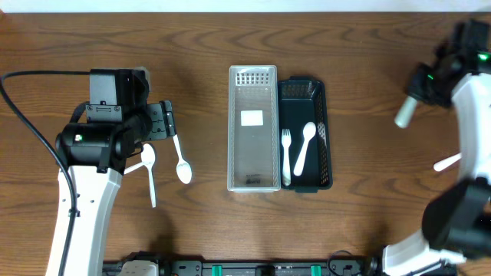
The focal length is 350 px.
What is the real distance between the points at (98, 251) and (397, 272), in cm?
51.9
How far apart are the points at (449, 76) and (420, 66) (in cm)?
16.5
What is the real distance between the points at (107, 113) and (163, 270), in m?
0.36
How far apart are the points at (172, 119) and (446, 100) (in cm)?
54.9
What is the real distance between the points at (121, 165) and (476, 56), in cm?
54.8
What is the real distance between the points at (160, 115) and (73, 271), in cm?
29.4
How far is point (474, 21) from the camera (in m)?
0.59
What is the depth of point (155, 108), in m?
0.61
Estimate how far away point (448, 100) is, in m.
0.71
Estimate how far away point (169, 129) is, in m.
0.64
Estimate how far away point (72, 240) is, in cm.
40.2
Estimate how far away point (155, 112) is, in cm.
61.2
